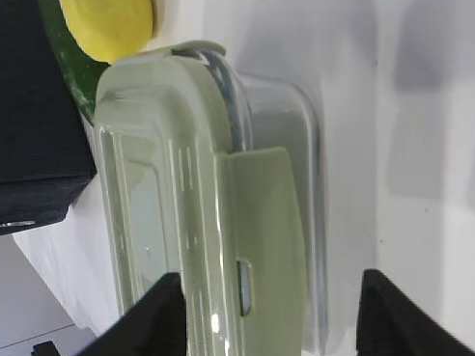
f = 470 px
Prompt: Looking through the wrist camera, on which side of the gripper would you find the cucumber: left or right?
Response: Left.

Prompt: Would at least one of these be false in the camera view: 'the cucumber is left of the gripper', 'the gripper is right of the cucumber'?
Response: No.

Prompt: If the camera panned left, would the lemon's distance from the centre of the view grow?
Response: No.

